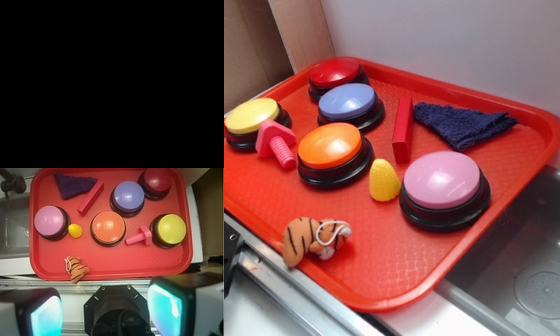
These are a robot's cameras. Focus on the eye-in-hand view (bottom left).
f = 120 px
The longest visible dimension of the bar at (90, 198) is 92 millimeters.
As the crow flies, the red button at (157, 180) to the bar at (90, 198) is 165 millimeters.
